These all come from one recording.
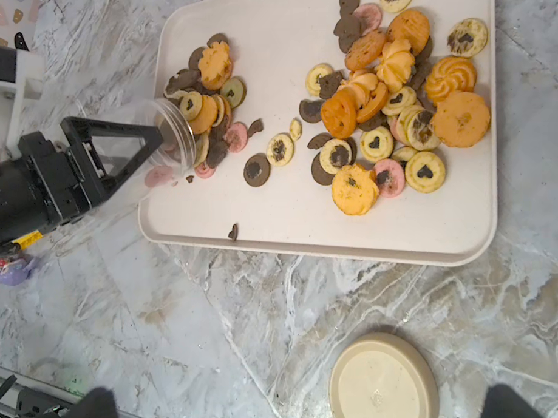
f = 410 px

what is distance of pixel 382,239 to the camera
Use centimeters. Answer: About 34.2 centimeters.
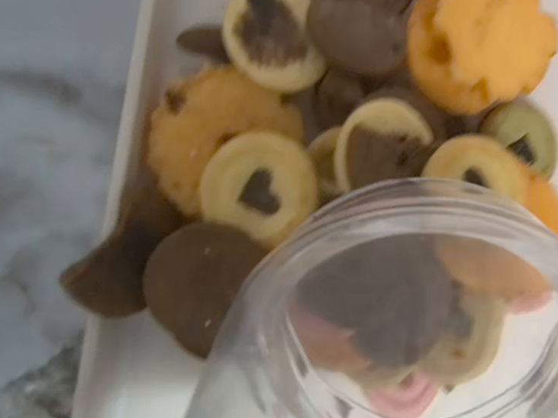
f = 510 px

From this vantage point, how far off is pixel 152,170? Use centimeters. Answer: About 15.0 centimeters.
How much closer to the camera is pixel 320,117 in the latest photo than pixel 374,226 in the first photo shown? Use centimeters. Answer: 19.1 centimeters.
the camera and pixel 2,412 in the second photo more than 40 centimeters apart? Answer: No.
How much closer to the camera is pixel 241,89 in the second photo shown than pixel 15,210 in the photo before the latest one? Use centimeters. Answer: 16.6 centimeters.
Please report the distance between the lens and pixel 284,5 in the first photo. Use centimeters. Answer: About 42.3 centimeters.
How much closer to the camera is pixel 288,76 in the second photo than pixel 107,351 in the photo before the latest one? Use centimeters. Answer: 36.1 centimeters.
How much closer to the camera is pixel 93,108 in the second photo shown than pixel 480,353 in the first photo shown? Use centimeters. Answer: 13.8 centimeters.
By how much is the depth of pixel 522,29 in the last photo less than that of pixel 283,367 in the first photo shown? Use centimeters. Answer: 23.7 centimeters.
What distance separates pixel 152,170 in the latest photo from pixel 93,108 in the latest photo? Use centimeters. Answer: About 2.6 centimeters.
